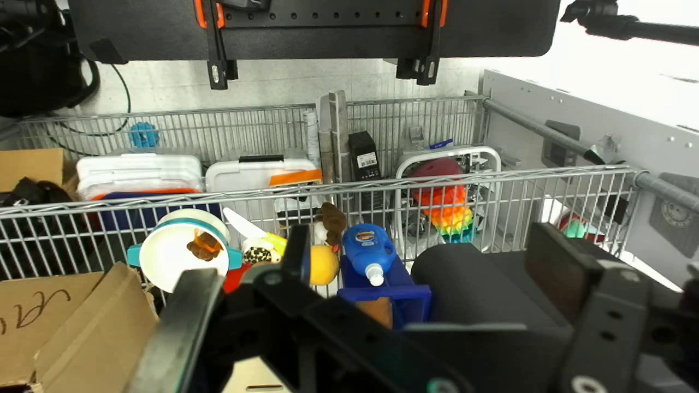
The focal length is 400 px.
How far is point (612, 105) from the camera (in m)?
0.751
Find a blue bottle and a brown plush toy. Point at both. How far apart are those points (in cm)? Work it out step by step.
Blue bottle: pixel (369, 250), depth ≈ 59.6 cm
Brown plush toy: pixel (331, 224), depth ≈ 62.2 cm
Difference across the image ≈ 6.9 cm
Depth difference = 62.2 - 59.6 = 2.6 cm
Straight-line distance = √(difference across the image² + depth difference²) = √(6.9² + 2.6²) = 7.4 cm
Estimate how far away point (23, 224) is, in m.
0.622
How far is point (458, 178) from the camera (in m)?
0.731
